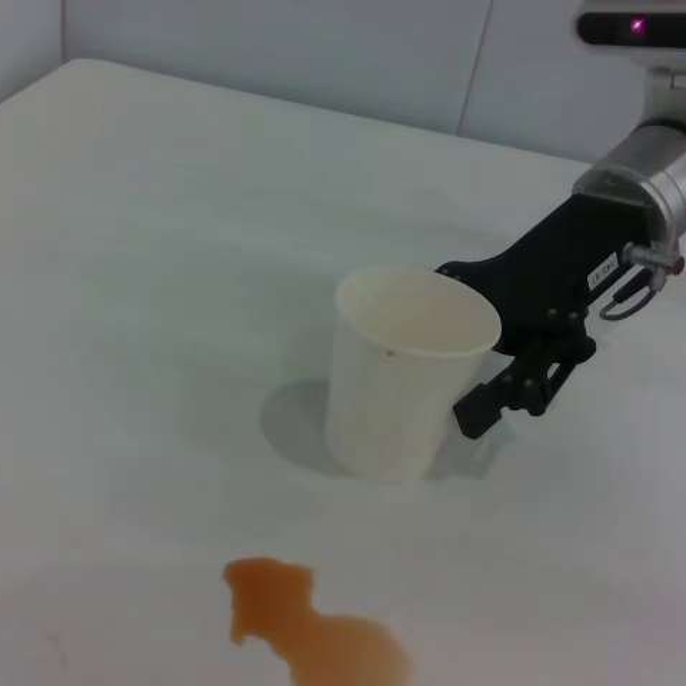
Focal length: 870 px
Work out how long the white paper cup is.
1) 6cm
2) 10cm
2
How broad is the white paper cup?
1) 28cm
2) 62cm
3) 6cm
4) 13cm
3
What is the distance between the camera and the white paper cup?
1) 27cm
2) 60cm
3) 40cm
3
